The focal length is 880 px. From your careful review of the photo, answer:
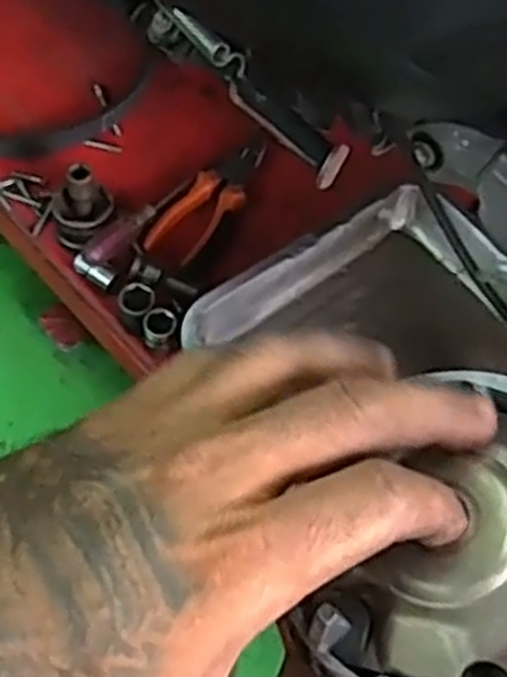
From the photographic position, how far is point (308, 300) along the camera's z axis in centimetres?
72.0

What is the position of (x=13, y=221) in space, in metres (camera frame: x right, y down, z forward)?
(-0.215, -0.105, 0.768)

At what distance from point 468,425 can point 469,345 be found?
49.2 centimetres

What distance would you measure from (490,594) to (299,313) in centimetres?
47.8

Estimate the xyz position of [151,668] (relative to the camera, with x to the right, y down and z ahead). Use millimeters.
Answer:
(-23, 75, 202)

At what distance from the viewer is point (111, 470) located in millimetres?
222

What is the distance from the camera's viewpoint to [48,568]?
0.21m

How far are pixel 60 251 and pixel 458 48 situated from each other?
44.9cm

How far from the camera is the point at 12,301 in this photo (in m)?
0.88

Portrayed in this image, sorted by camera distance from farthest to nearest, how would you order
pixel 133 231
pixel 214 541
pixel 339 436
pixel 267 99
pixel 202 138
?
pixel 202 138 > pixel 133 231 > pixel 267 99 > pixel 339 436 > pixel 214 541

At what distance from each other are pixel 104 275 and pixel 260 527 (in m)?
0.54

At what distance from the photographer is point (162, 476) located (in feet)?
0.71

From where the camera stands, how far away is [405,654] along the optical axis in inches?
9.85

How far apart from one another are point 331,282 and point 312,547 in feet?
1.75

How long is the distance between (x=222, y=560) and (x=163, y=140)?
0.69 m

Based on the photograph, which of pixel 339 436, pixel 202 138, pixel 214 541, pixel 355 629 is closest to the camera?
pixel 214 541

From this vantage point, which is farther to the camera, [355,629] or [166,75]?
[166,75]

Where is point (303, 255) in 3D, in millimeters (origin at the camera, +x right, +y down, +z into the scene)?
(39, -66, 694)

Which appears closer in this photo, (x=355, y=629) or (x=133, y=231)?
(x=355, y=629)

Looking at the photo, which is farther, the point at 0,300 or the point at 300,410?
the point at 0,300

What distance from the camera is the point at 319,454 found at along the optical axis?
22.8 centimetres

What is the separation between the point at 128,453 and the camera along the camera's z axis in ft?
0.74

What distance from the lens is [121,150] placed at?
82.5cm
